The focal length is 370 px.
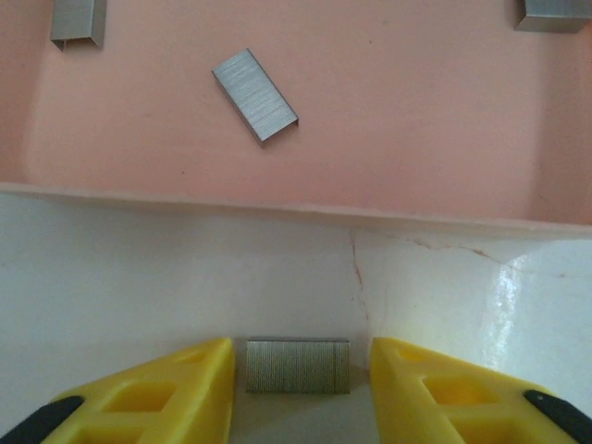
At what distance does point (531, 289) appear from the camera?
9.8 centimetres

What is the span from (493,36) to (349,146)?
5.9cm

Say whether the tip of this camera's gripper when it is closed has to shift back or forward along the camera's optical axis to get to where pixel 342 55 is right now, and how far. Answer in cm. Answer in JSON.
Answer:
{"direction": "forward", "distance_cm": 1.7}

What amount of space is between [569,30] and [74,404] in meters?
0.160

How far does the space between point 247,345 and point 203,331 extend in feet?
0.040

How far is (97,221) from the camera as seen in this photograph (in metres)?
0.101

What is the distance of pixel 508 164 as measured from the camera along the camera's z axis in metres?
0.104

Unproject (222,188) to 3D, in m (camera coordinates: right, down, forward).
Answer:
(-0.021, -0.009, 0.103)

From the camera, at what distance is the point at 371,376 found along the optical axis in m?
0.092

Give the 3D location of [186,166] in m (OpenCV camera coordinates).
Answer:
(-0.032, -0.016, 0.104)

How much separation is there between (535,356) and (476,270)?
1.03 inches

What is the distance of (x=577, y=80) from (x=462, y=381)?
0.099 metres

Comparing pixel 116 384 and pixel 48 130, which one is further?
pixel 48 130

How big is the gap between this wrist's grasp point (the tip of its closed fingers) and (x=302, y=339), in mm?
4

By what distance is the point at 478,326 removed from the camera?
0.096 meters

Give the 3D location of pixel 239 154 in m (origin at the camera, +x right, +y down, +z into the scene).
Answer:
(-0.017, -0.019, 0.105)

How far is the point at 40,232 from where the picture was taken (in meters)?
0.101

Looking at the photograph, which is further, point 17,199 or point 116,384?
point 17,199

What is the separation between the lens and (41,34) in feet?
0.369

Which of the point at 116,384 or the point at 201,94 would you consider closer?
the point at 116,384

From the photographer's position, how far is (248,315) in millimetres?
96

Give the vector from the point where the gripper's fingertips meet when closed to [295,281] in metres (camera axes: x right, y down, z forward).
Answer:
(-0.002, -0.019, 0.005)

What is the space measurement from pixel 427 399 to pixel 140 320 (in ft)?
0.239

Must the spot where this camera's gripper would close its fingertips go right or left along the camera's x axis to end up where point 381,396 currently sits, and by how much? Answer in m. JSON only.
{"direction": "right", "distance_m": 0.018}

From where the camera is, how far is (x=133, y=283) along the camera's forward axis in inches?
3.86
